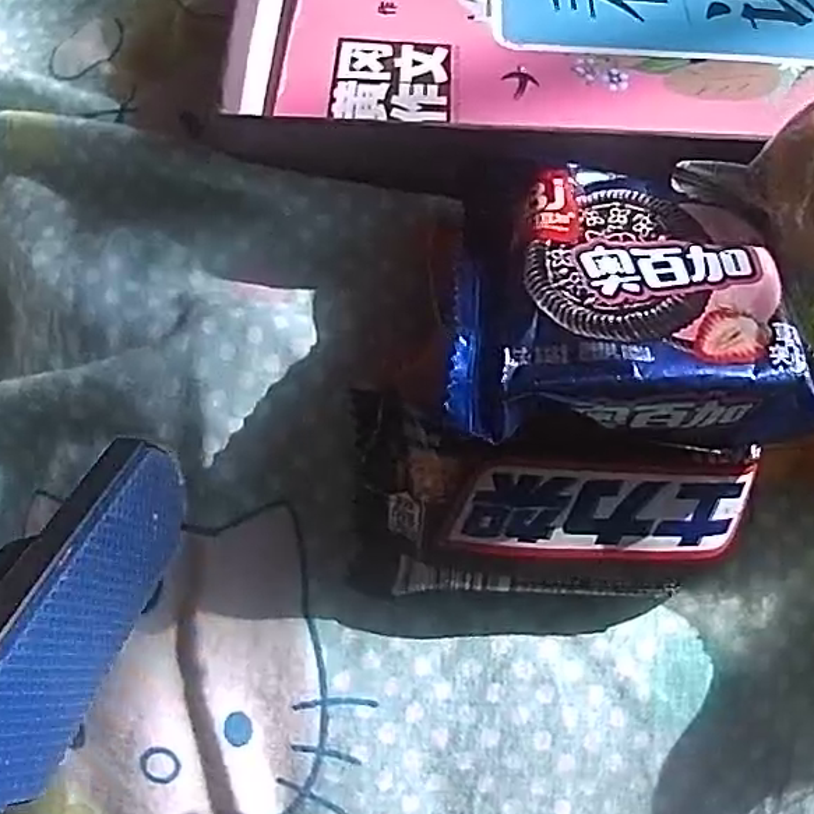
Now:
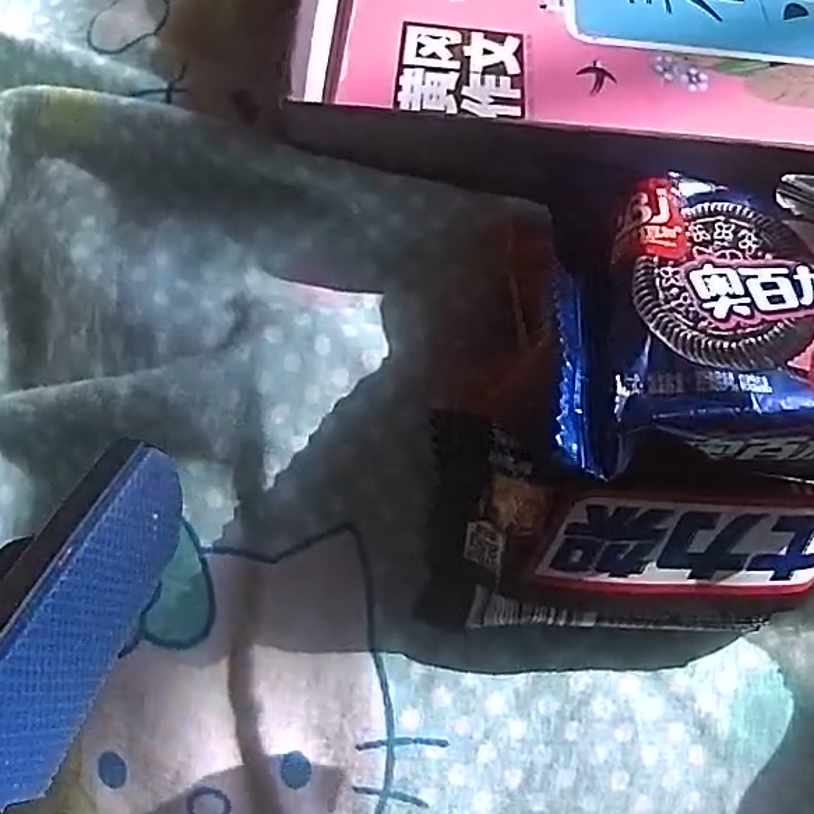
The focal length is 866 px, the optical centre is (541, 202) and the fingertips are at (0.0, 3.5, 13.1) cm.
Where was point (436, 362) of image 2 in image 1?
[364, 350]
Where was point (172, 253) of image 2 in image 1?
[122, 257]
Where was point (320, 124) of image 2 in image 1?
[254, 135]
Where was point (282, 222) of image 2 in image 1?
[221, 226]
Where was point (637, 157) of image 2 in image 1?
[548, 152]
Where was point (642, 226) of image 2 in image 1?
[537, 213]
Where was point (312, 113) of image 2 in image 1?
[246, 125]
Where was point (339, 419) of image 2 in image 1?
[273, 403]
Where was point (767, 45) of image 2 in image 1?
[688, 43]
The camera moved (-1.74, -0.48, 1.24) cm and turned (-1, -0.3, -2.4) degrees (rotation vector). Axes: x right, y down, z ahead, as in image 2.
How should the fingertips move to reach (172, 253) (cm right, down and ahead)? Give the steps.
Same point in image 1: (122, 257)
Lens distortion: too large to triangulate
Estimated depth ≈ 16.2 cm
Right of the camera ≈ -7.4 cm
Down from the camera ≈ 1.0 cm
From the fingertips = (right, down, depth) - fingertips = (-7.4, 1.0, 16.2) - (0.0, 3.5, 13.1) = (-7.4, -2.5, 3.1) cm
Would closing now pinch that exact spot? no
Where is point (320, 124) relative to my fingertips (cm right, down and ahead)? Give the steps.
Same point in image 1: (254, 135)
Lens distortion: too large to triangulate
Estimated depth ≈ 16.5 cm
Right of the camera = (x - centre x) × depth / focal length = (320 - 541) × 16.5 / 866 = -4.2 cm
Down from the camera = (y - centre y) × depth / focal length = (124 - 202) × 16.5 / 866 = -1.5 cm
From the fingertips = (right, down, depth) - fingertips = (-4.2, -1.5, 16.5) - (0.0, 3.5, 13.1) = (-4.2, -5.0, 3.4) cm
Would closing now pinch that exact spot? no
